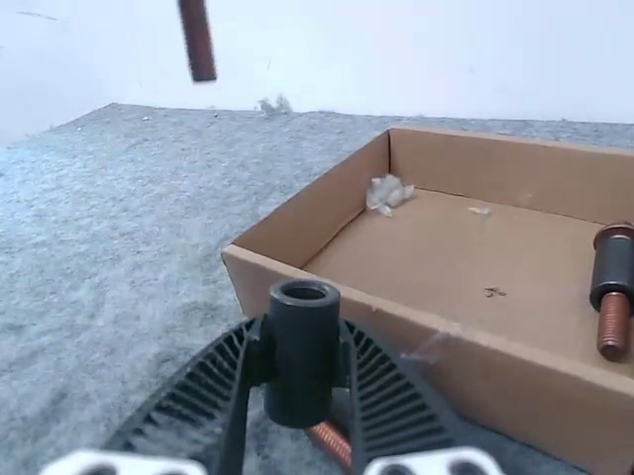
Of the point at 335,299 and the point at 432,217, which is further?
the point at 432,217

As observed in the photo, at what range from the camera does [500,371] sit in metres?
0.133

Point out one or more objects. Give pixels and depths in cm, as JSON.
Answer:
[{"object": "gripped sleeve", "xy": [302, 352], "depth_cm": 11.1}, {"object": "cardboard box", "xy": [327, 213], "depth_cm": 25.1}]

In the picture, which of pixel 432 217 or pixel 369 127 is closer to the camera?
pixel 432 217

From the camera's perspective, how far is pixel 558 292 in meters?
0.200

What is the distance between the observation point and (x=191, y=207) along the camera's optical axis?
33.0cm

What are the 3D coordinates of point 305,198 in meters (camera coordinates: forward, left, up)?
(0.232, 0.004, 0.018)

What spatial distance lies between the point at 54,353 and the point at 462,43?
1.172 feet

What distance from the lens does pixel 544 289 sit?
20.3 centimetres

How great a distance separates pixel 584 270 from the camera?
20.9cm

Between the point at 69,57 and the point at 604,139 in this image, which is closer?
the point at 604,139

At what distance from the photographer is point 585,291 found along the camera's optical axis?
0.199m

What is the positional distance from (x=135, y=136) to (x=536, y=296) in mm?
438

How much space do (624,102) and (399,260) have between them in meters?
0.237

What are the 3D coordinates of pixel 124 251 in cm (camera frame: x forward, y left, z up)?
(29.4, 12.3, -1.2)

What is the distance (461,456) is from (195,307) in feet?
0.595

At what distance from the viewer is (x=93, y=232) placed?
0.325 m

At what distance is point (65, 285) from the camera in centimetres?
27.2
